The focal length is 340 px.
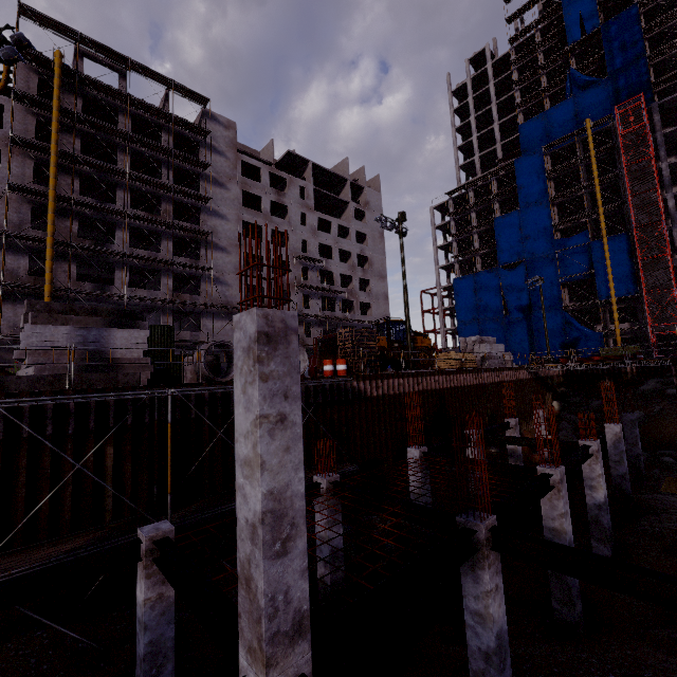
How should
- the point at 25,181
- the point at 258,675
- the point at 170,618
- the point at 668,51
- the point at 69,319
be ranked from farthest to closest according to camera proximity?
the point at 668,51 → the point at 25,181 → the point at 69,319 → the point at 170,618 → the point at 258,675

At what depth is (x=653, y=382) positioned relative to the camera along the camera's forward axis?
33.6m

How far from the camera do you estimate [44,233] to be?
28.8m

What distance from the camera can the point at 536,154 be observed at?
50.4 meters

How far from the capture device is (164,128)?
36656 millimetres

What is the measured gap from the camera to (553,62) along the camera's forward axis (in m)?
54.1

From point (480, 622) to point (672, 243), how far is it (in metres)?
57.2

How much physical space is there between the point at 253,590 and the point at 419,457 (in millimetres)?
11152

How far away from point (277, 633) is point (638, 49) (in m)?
71.8

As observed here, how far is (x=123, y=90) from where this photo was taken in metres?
34.3

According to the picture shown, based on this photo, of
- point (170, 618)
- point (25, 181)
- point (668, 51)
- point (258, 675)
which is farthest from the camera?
point (668, 51)

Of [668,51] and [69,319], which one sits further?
[668,51]

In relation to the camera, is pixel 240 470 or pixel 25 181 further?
pixel 25 181

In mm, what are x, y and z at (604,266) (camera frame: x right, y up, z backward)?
(34508, 9399, -43906)

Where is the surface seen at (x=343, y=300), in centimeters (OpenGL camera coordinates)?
(78, 615, -5544)

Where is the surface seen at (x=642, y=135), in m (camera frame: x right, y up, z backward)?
(36.64, 24.41, -40.78)

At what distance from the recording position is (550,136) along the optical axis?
52.7 metres

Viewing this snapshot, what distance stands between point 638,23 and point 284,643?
74.0 m

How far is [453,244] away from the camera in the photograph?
6184 centimetres

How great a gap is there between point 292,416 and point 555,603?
38.2ft

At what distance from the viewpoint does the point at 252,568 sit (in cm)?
381

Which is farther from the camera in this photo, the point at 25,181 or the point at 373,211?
the point at 373,211

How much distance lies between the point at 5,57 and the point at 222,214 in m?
30.5
